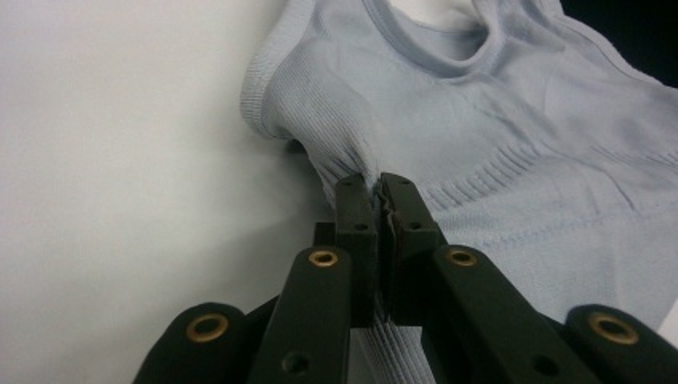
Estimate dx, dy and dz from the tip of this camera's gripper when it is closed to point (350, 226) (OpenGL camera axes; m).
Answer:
(-0.007, 0.000, 0.031)

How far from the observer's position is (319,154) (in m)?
0.129

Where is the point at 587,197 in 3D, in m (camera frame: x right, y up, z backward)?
(0.140, -0.003, -0.194)

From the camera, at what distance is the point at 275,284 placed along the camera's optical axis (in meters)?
0.135

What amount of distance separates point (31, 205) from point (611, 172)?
11.73 inches

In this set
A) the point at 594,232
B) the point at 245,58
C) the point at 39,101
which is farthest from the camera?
the point at 245,58

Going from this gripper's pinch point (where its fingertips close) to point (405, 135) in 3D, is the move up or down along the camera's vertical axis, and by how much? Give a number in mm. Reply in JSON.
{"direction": "up", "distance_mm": 39}

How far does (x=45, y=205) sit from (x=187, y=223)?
0.168 feet

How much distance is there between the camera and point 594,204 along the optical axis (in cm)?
19.3

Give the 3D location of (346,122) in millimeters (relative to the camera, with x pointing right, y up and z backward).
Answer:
(3, 26, -130)

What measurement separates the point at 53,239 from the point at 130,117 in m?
0.065

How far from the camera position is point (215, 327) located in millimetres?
60

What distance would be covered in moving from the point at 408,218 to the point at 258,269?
0.248ft

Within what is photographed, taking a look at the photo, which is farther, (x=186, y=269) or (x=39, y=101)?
(x=39, y=101)

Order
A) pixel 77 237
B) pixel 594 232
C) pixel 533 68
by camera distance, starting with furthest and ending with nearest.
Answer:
pixel 533 68 → pixel 594 232 → pixel 77 237

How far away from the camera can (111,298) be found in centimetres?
11.8

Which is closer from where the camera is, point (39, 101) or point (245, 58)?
point (39, 101)

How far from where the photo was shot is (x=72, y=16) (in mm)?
191

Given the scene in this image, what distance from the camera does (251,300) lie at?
13.0 cm

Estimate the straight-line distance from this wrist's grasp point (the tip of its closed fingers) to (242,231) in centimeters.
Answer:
5.9

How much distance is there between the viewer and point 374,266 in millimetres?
81

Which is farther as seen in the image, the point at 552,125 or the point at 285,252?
the point at 552,125

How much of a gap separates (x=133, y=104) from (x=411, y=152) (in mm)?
140

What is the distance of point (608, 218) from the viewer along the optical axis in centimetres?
19.1

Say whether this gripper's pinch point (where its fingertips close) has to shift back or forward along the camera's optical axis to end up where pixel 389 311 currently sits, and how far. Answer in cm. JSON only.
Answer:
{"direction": "back", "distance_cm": 2.8}

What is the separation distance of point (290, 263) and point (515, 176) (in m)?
0.130

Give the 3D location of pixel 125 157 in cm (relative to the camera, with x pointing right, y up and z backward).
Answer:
(-9.3, 1.5, -15.0)
